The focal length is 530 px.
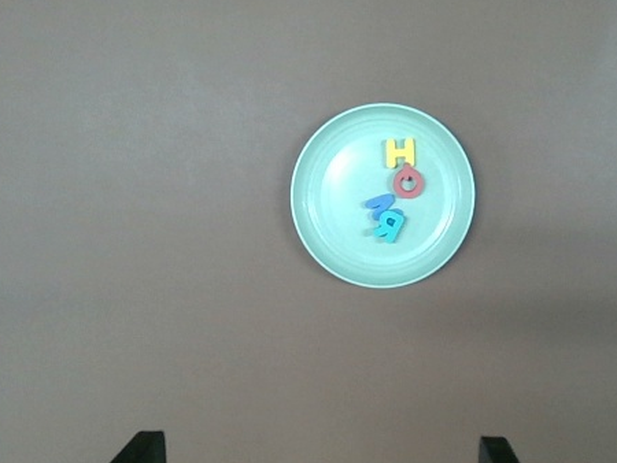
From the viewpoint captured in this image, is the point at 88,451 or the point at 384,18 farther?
the point at 88,451

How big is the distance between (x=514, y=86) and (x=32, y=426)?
704 mm

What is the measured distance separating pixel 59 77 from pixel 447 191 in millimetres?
451

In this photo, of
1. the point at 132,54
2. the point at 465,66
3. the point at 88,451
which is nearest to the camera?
the point at 465,66

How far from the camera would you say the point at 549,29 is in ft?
1.836

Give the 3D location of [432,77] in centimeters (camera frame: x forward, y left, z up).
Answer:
(57.9, -13.6, 16.8)

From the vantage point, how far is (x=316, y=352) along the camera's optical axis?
627mm

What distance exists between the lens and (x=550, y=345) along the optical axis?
23.40 inches

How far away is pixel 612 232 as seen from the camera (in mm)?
573

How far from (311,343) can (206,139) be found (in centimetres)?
26.4

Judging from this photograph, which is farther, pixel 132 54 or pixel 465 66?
pixel 132 54

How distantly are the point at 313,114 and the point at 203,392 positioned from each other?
35.5 cm

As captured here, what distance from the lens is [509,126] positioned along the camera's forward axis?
22.64 inches

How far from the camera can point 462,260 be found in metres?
0.596

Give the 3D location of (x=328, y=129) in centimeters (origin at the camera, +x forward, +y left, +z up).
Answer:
(57.8, -2.2, 10.9)

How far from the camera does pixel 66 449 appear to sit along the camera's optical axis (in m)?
0.676

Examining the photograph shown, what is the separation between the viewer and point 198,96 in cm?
61.1

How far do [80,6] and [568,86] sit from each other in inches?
21.27

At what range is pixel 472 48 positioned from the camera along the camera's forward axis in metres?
0.571

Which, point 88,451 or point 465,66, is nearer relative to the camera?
point 465,66

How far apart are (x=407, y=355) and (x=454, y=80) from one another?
317 millimetres

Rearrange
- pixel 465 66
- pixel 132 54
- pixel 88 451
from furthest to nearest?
pixel 88 451, pixel 132 54, pixel 465 66

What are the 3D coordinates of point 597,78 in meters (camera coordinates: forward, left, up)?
(0.559, -0.314, 0.167)
